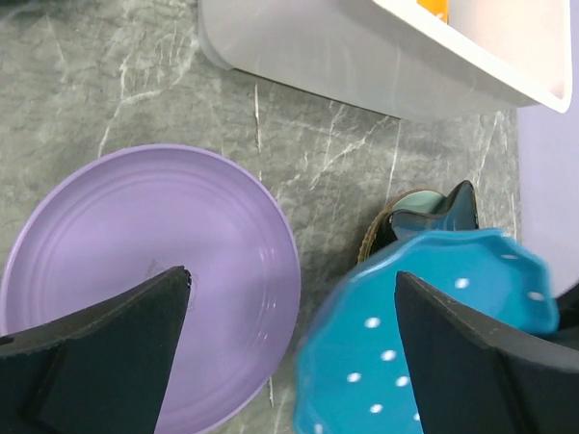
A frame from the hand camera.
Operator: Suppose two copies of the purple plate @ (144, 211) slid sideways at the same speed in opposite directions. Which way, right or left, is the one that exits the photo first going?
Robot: Left.
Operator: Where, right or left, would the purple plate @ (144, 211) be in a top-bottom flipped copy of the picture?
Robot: Left.
